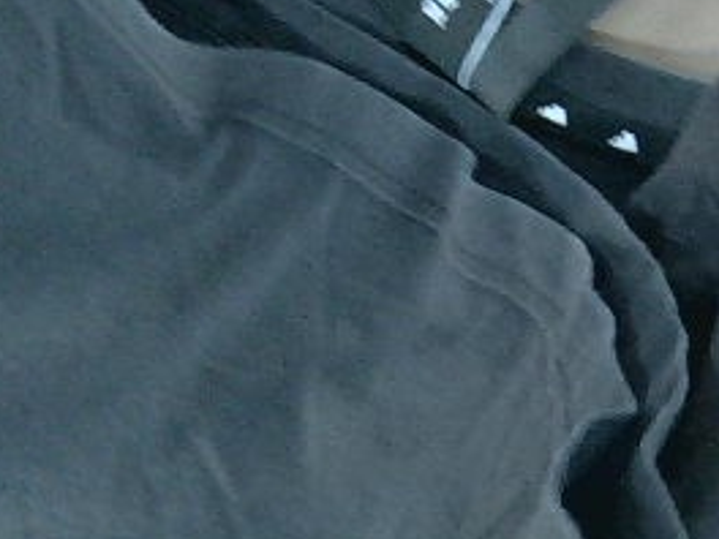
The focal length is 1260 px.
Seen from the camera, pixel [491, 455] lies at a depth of 0.28 meters.
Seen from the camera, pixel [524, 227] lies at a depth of 0.28 meters.
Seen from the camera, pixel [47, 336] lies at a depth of 0.33 meters.
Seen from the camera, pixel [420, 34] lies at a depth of 0.30 meters.
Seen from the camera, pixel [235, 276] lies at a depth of 0.31 meters.
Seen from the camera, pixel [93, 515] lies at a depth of 0.33 meters.
